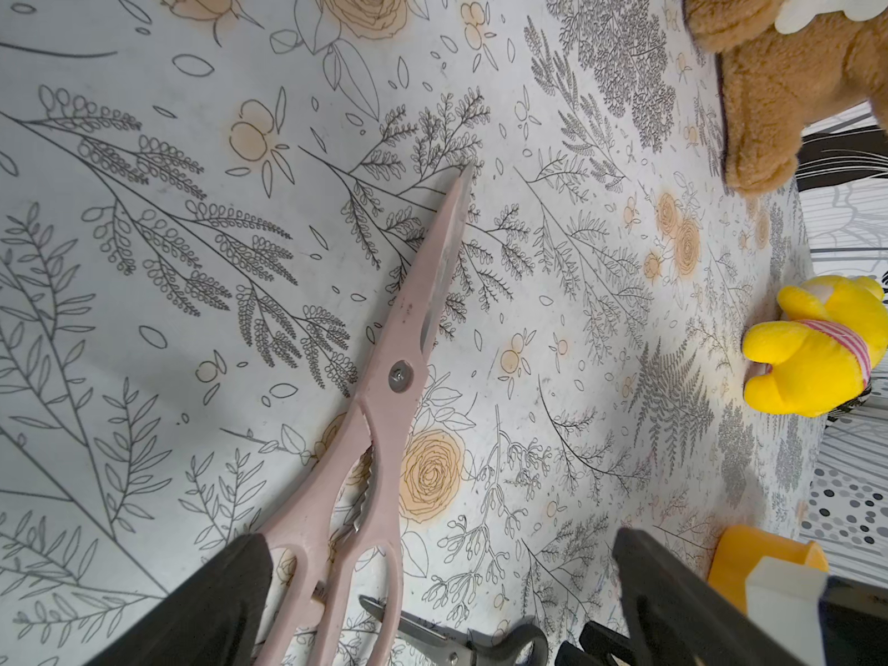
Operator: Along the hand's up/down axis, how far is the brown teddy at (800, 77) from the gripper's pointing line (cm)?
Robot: up by 12.0 cm
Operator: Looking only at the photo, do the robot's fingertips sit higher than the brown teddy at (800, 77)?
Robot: no
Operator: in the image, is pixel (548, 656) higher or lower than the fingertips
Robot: lower
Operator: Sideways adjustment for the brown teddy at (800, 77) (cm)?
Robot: right by 25.5 cm
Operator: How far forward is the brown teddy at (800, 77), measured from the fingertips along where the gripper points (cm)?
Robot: 24.6 cm
